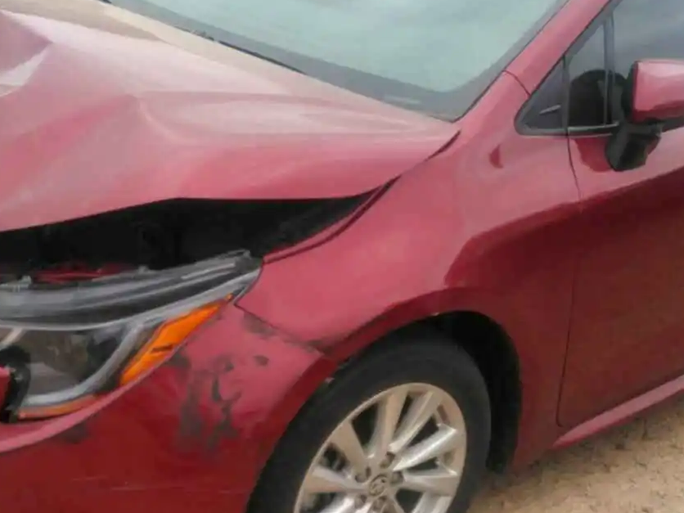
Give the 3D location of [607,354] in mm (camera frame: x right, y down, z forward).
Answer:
(675, 251, 3080)

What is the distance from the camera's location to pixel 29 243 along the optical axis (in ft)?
7.89

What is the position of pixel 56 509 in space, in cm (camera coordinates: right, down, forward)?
(-52, 46, 219)

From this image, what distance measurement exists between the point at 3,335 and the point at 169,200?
1.27 feet

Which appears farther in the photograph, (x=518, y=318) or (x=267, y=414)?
(x=518, y=318)

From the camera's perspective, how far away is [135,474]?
87.5 inches

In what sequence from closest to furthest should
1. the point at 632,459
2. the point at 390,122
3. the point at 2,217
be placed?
the point at 2,217 < the point at 390,122 < the point at 632,459

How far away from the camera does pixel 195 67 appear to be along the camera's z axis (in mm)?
2672

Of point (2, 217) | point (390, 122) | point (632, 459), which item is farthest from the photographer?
point (632, 459)

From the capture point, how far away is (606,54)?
2933 mm

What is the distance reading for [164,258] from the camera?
7.92 feet

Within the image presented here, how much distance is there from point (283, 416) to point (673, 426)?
6.13 ft

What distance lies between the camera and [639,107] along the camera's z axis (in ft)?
9.17

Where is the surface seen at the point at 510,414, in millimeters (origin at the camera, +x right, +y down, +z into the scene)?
(409, 383, 2926)

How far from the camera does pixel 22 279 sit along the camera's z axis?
2302mm

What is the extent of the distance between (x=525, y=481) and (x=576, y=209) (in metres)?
0.95

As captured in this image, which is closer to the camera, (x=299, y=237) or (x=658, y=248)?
(x=299, y=237)

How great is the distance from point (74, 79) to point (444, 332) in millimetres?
966

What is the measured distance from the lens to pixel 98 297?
7.27 feet

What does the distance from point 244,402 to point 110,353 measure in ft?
0.88

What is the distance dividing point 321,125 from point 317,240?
10.2 inches

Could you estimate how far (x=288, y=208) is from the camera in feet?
7.95

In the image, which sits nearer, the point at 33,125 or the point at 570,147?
the point at 33,125
